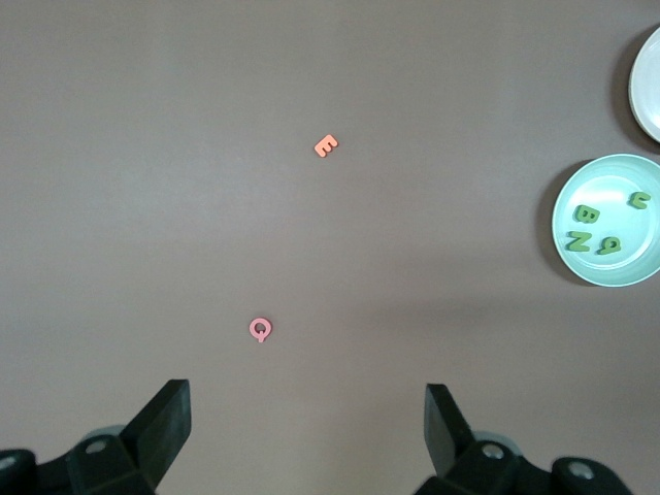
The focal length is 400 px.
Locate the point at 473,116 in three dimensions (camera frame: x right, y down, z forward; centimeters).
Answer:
(21.3, -20.6, 60.3)

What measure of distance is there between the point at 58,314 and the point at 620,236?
0.889 m

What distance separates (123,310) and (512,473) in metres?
0.651

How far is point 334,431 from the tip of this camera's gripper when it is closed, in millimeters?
534

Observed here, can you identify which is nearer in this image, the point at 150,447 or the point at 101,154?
the point at 150,447

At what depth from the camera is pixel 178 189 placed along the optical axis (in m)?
0.611

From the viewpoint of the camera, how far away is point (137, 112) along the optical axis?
601 millimetres

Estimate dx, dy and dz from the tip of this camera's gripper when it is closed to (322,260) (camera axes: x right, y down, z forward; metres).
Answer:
(-0.007, -0.049, 0.457)

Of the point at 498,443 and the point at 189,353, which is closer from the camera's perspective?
the point at 498,443

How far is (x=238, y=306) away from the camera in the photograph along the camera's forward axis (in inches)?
24.71

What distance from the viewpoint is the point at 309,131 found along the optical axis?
605mm

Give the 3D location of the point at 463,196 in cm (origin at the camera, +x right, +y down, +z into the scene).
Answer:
(20.0, -8.5, 61.3)

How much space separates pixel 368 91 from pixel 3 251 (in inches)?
24.28

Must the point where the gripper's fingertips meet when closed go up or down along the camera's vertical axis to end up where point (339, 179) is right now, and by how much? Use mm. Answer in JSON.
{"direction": "up", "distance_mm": 172}

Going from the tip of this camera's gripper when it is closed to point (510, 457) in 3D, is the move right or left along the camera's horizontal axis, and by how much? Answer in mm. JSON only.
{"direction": "right", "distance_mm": 56}

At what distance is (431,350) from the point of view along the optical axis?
2.081 feet

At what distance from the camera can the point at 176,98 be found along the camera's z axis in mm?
600

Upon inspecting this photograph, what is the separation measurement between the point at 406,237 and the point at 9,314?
2.090 feet

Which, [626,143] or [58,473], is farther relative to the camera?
[626,143]

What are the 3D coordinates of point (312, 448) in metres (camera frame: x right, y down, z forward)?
(-0.033, 0.320, 0.649)

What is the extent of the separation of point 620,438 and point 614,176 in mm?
424

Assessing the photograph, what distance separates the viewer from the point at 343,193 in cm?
61.3

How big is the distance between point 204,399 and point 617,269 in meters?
0.680

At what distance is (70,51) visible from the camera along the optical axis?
0.593 meters

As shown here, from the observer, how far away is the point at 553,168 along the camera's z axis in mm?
610
